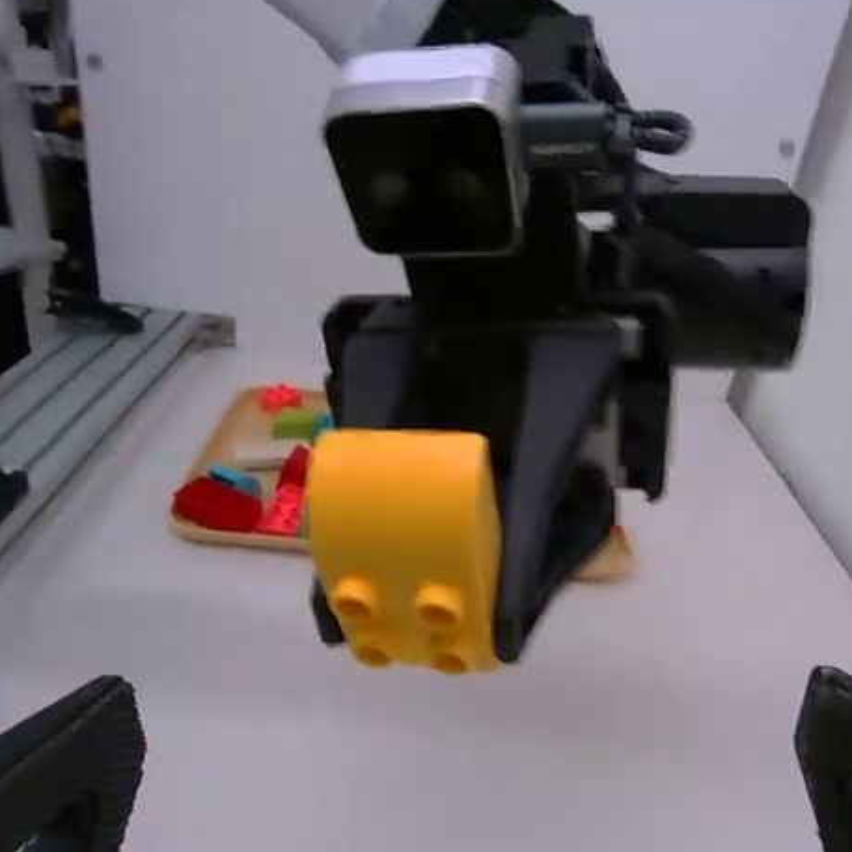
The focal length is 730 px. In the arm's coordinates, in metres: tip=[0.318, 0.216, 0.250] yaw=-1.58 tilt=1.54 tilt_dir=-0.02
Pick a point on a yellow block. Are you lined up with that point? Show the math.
Yellow block: pixel (405, 524)
Spot straight below the gripper: below the image
Error right in the image ≈ -0.010 m
Error up in the image ≈ 0.039 m
Image right, in the arm's axes = (cos(yaw), sin(yaw)) = (cos(-1.58), sin(-1.58)) = (-0.009, -1.000)
Image up, in the arm's axes = (-sin(yaw), cos(yaw)) = (1.000, -0.009)
Move = error right × image right + error up × image up = -0.010 × (-0.009, -1.000) + 0.039 × (1.000, -0.009) = (0.039, 0.010) m
Target = tip + move = (0.318, 0.216) + (0.039, 0.010) = (0.357, 0.226) m
Length of the move = √(0.039² + 0.010²) = 0.040 m
Lined up (within 0.02 m)? 0.040 ≥ 0.02, so no
